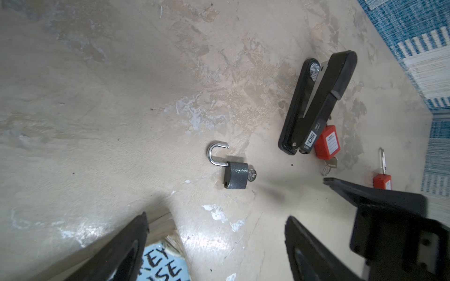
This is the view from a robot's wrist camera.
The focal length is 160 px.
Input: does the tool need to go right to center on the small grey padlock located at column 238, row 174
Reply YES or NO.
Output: YES
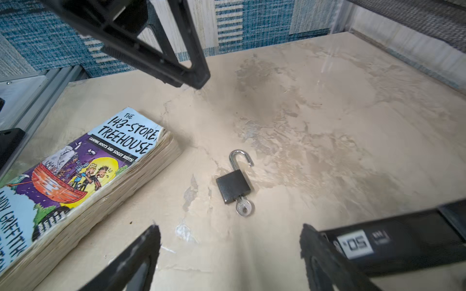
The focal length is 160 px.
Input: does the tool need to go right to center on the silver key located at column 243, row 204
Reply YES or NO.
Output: YES
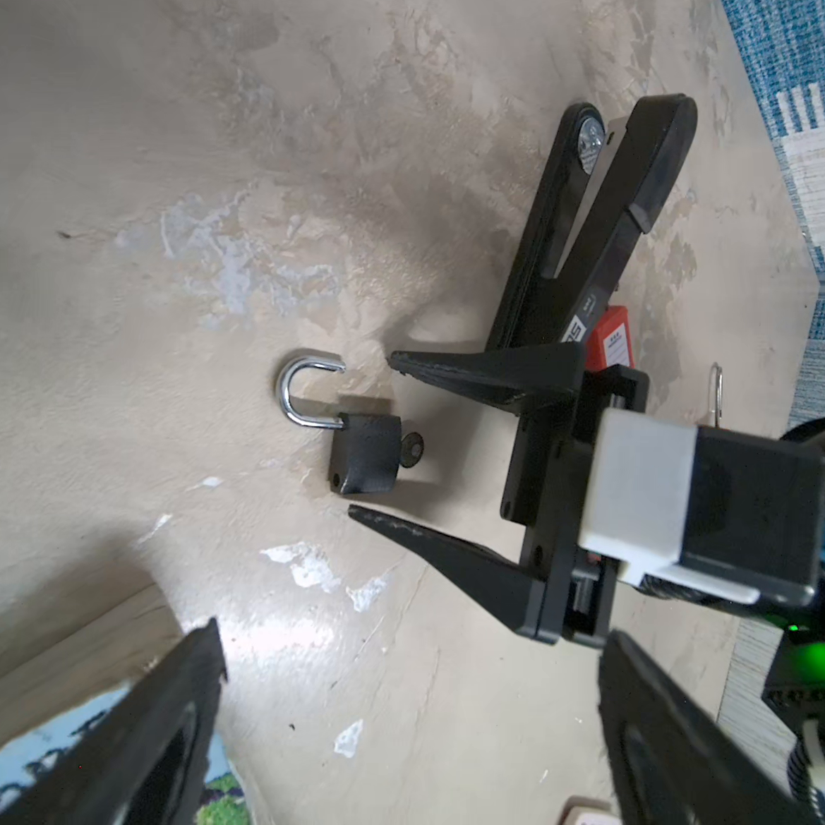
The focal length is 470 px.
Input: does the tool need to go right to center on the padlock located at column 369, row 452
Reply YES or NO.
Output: NO
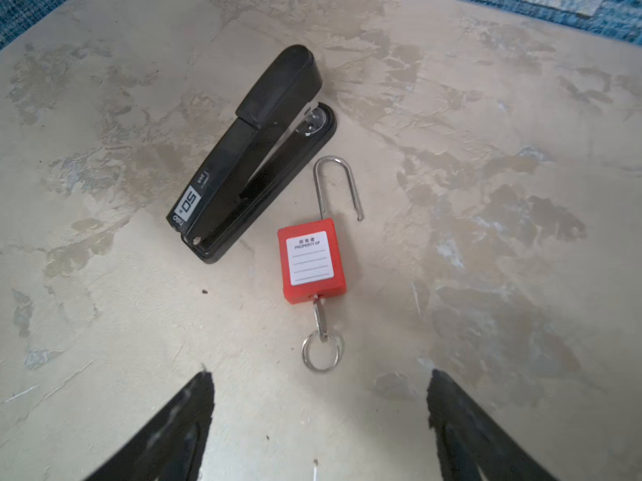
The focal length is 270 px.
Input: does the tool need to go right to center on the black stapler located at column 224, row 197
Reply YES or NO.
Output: NO
